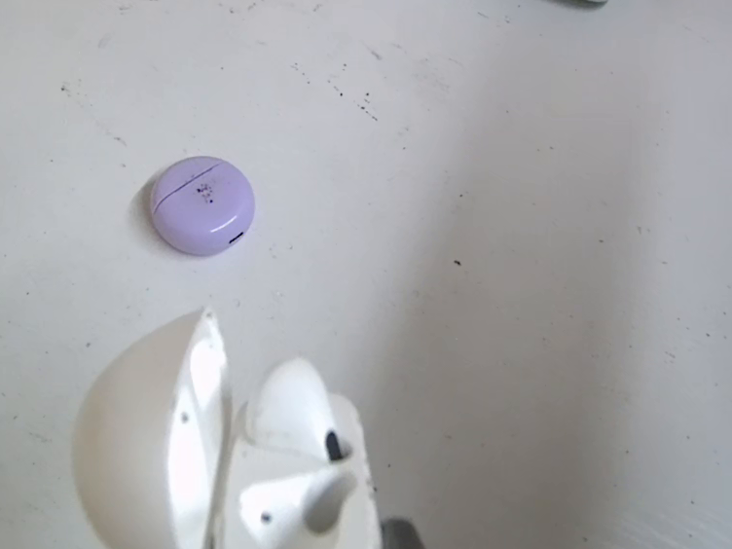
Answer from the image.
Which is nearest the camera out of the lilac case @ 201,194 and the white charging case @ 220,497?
white charging case

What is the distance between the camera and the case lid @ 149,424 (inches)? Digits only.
3.3

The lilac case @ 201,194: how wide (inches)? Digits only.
1.9

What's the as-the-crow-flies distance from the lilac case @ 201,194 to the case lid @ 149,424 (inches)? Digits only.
8.9

